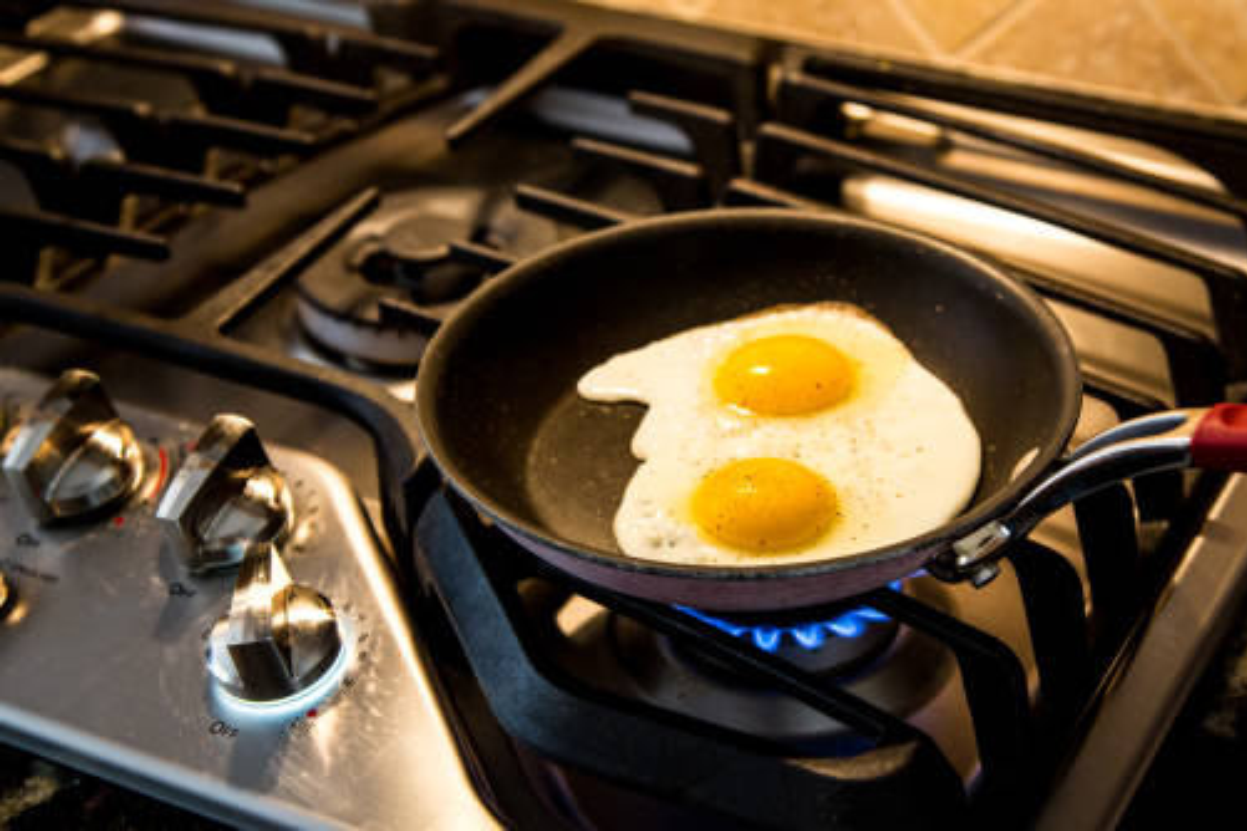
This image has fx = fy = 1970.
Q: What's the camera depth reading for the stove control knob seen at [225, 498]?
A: 607 mm
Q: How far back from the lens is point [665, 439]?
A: 644 mm
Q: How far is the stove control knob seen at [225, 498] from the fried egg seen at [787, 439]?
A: 178 mm
